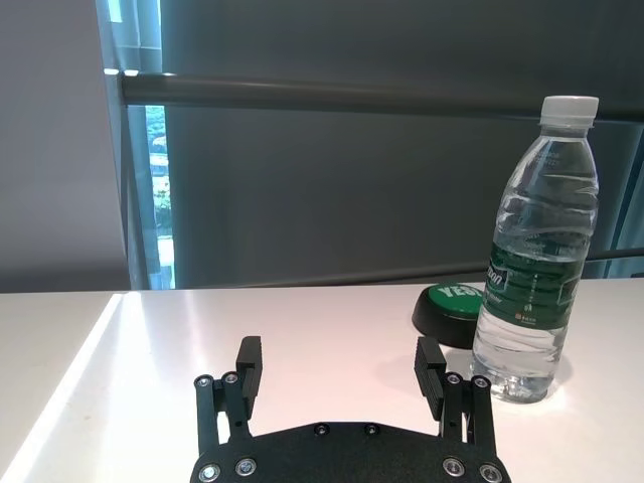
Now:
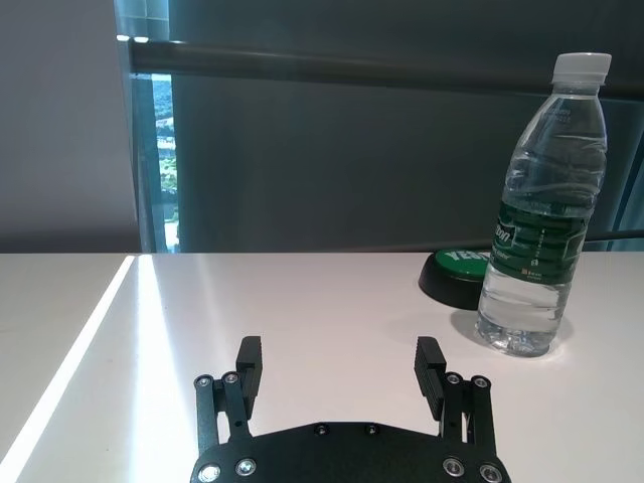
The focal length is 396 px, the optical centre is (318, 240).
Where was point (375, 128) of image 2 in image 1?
[370, 152]
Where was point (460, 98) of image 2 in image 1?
[454, 121]
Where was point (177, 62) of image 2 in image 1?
[168, 94]
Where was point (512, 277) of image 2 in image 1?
[506, 321]
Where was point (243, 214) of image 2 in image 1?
[237, 240]
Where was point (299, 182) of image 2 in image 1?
[294, 207]
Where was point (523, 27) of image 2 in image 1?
[514, 51]
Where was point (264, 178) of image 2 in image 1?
[258, 203]
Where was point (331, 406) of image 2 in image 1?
hidden
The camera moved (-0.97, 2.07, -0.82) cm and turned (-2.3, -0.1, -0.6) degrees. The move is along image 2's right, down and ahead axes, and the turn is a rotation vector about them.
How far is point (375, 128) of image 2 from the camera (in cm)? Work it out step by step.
In image 1: (370, 152)
Lens distortion: small
Corrected for the turn = (370, 152) rotated by (2.3, 0.1, 0.6) degrees = (372, 136)
Parallax in y = 136 - 128 = 8 px, too small to triangulate
Depth by eye: about 90.6 cm
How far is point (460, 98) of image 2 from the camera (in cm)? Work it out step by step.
In image 1: (454, 121)
Lens distortion: small
Corrected for the turn = (454, 121) rotated by (2.3, 0.1, 0.6) degrees = (458, 105)
Parallax in y = 105 - 98 = 7 px, too small to triangulate
Depth by eye: about 92.2 cm
